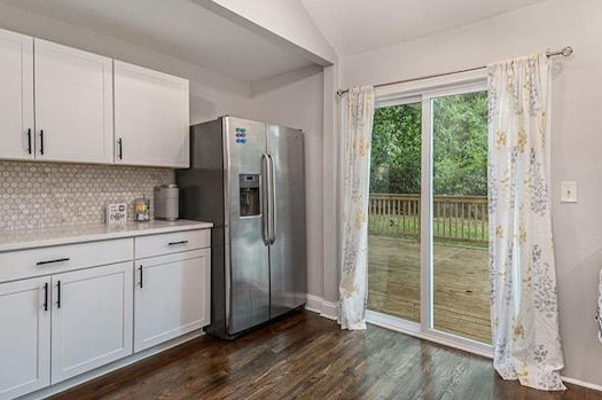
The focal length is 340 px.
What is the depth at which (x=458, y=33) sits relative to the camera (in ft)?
8.38

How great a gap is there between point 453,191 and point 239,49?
2.22 m

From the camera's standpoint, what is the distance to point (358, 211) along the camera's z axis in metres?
3.02

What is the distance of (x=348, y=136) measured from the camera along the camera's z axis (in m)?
3.10

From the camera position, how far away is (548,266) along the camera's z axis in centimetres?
214

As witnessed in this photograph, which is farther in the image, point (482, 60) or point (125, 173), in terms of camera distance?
point (125, 173)

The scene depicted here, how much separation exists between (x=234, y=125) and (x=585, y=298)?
2.67 meters

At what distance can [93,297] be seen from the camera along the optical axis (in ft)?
7.25

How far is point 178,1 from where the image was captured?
2278 mm

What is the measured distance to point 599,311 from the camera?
5.57ft

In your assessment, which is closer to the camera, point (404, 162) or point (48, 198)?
point (48, 198)

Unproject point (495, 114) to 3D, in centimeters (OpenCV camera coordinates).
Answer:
(134, -59, 231)

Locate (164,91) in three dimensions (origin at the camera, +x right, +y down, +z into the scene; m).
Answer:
(-1.12, -0.90, 2.83)

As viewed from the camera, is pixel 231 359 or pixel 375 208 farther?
pixel 375 208

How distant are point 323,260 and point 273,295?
603 mm

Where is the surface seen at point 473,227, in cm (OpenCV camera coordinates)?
(134, 21, 265)

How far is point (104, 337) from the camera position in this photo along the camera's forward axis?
89.7 inches

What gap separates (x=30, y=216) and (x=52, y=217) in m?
0.13

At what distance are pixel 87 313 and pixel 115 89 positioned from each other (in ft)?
5.08

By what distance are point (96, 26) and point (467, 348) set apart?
147 inches

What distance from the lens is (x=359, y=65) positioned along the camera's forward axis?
10.2ft
